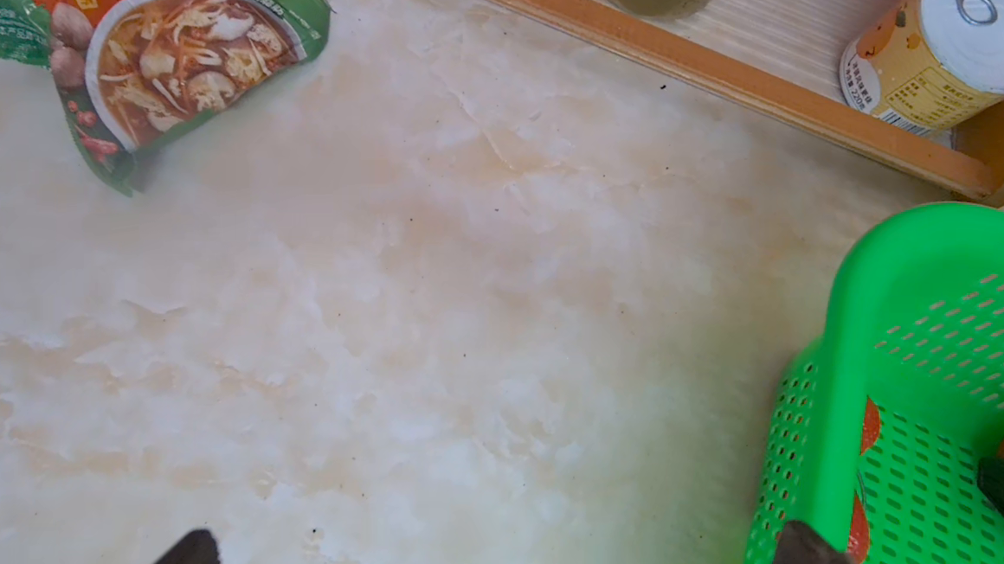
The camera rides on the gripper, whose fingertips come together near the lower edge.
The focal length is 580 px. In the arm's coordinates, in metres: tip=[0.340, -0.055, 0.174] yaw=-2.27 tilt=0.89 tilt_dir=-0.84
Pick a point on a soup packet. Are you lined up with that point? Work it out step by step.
Soup packet: at (162, 20)
Where the gripper would land, going straight down: (421, 516)
Gap right in the image ≈ -0.137 m
Gap up in the image ≈ 0.208 m
Image right, in the arm's axes = (cos(yaw), sin(yaw)) = (cos(-2.27), sin(-2.27)) = (-0.644, -0.765)
Image up, in the arm's axes = (-sin(yaw), cos(yaw)) = (0.765, -0.644)
Move = gap right × image right + gap up × image up = -0.137 × (-0.644, -0.765) + 0.208 × (0.765, -0.644) = (0.247, -0.029) m
Goal = tip + move = (0.340, -0.055) + (0.247, -0.029) = (0.587, -0.084) m
Length of the move = √(0.247² + (-0.029)²) = 0.249 m
Lined up (within 0.02 m)? 0.249 ≥ 0.02, so no
